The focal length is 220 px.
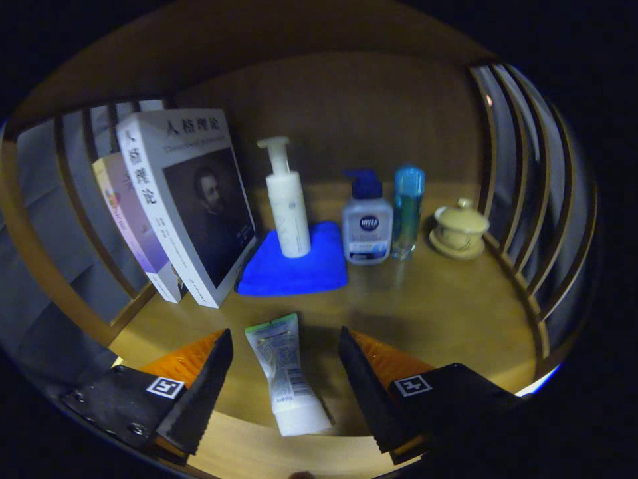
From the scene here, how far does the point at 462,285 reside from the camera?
0.23m

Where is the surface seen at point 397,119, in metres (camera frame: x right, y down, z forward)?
(0.122, -0.201, 0.260)

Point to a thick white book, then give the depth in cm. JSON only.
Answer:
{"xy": [191, 207], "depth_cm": 19.5}

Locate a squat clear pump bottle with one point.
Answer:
[367, 223]

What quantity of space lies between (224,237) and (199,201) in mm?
66

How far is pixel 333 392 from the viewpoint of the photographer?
138 millimetres

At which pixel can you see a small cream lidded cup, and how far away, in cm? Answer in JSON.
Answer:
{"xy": [459, 230], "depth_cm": 24.3}

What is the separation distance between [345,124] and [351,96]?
0.178 feet

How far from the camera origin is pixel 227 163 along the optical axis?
0.26m

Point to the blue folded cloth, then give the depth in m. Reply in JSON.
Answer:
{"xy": [293, 270], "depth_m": 0.259}

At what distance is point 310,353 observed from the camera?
0.18 metres

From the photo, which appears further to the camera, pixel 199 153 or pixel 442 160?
pixel 442 160

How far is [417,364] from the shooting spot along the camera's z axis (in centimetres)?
8.8

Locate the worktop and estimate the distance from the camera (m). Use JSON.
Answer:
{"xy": [443, 313], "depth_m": 0.197}

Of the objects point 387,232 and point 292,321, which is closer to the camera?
point 292,321

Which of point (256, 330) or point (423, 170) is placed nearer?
point (256, 330)

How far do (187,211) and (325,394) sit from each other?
0.24m

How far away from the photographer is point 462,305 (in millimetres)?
200

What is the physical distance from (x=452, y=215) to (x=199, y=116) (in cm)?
35.1

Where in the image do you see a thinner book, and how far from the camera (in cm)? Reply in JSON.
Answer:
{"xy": [127, 212], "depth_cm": 16.6}

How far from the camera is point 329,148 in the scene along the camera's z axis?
0.30 m

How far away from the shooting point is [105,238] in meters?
0.46

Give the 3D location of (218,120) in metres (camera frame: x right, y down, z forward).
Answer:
(-0.127, -0.188, 0.228)
